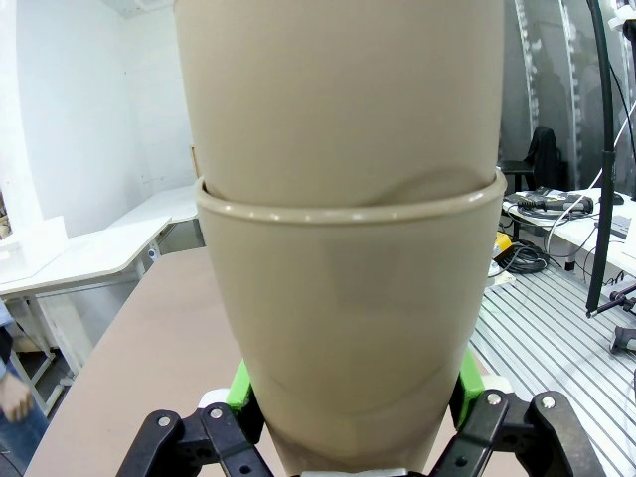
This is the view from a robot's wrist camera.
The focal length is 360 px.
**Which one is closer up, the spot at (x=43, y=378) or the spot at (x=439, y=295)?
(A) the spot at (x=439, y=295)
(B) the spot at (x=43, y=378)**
(A)

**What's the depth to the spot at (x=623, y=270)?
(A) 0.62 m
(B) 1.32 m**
(A)

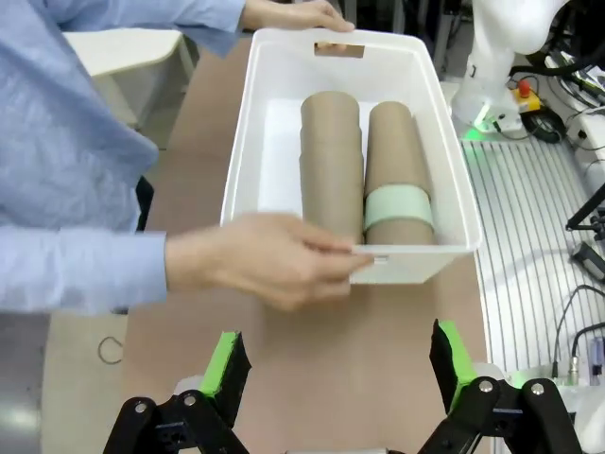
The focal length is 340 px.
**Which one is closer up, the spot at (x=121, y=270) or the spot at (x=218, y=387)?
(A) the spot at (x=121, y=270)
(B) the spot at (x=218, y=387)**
(B)

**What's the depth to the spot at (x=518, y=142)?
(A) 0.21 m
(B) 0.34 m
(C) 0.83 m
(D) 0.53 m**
(C)

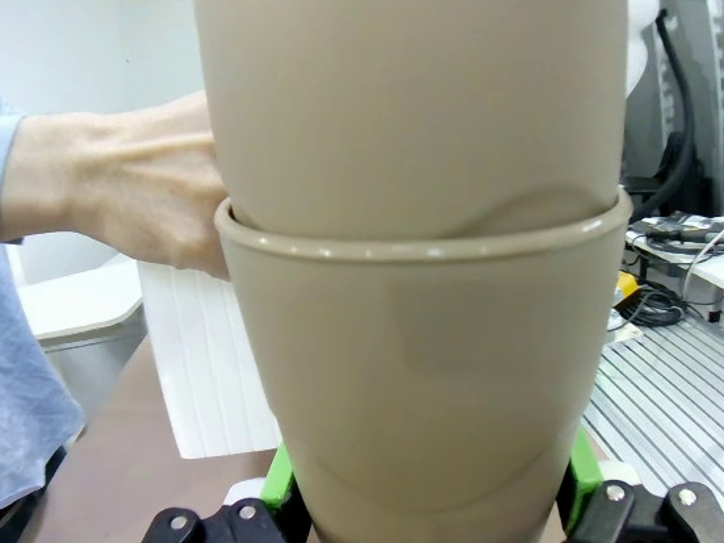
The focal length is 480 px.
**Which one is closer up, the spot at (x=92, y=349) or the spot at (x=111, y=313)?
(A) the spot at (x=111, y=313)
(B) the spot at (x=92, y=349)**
(A)

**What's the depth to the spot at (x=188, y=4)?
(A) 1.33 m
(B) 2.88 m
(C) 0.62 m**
(B)

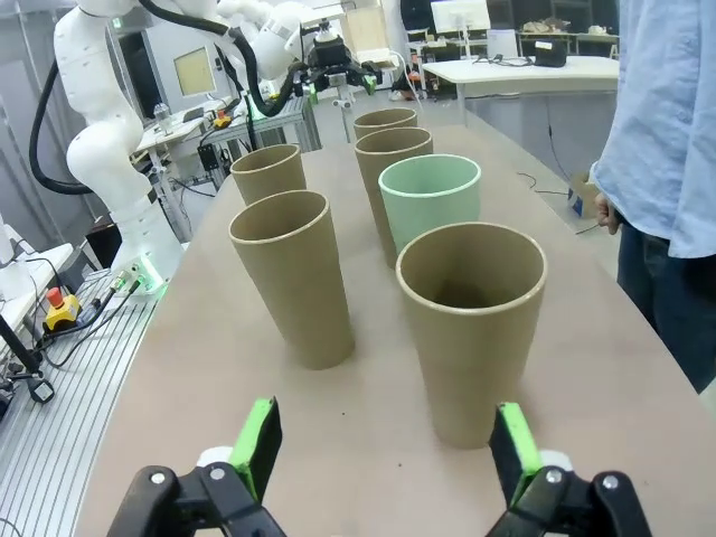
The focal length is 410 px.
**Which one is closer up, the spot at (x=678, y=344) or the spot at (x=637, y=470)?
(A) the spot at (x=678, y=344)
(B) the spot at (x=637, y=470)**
(B)

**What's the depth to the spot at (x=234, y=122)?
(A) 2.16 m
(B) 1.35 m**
(A)

